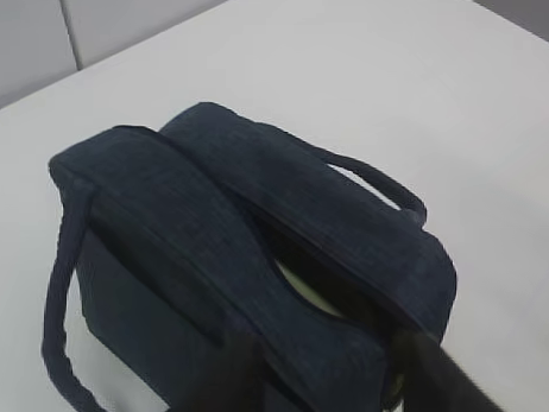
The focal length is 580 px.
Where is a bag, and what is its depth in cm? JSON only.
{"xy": [199, 228], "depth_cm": 28.7}
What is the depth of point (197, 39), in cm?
65.8
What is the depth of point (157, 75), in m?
0.62
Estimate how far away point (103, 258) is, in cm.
34.5
